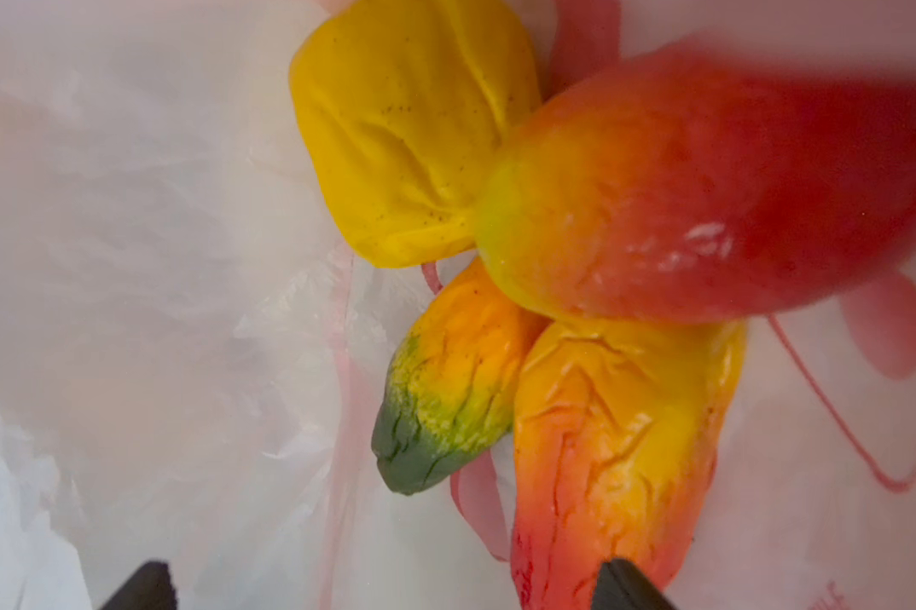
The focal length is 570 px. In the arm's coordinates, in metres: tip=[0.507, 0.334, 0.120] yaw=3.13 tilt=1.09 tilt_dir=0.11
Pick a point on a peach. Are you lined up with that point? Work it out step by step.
Peach: pixel (723, 193)
Where the gripper would land if lowered straight down: (685, 419)
Error right in the image: about -0.006 m (as if seen from straight overhead; perspective puts the point's pixel right of the landing spot)
Error up in the image: about 0.050 m
Image right, in the arm's axes = (cos(yaw), sin(yaw)) = (cos(3.13), sin(3.13)) = (-1.000, 0.012)
Image up, in the arm's axes = (-sin(yaw), cos(yaw)) = (-0.012, -1.000)
Move = error right * image right + error up * image up = -0.006 * (-1.000, 0.012) + 0.050 * (-0.012, -1.000) = (0.005, -0.050) m
New position = tip + move = (0.507, 0.334) + (0.005, -0.050) = (0.512, 0.284) m
Distance to move = sqrt(0.005^2 + (-0.050)^2) = 0.050 m
Lined up (within 0.02 m)? 0.050 >= 0.02, so no
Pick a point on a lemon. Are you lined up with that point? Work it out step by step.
Lemon: pixel (414, 115)
Where the gripper would land if lowered straight down: (685, 419)
Error right in the image: about -0.074 m
Error up in the image: about 0.045 m
Image right, in the arm's axes = (cos(yaw), sin(yaw)) = (cos(3.13), sin(3.13)) = (-1.000, 0.012)
Image up, in the arm's axes = (-sin(yaw), cos(yaw)) = (-0.012, -1.000)
Move = error right * image right + error up * image up = -0.074 * (-1.000, 0.012) + 0.045 * (-0.012, -1.000) = (0.073, -0.046) m
New position = tip + move = (0.507, 0.334) + (0.073, -0.046) = (0.580, 0.288) m
Distance to move = sqrt(0.073^2 + (-0.046)^2) = 0.086 m
Lined up (within 0.02 m)? 0.086 >= 0.02, so no
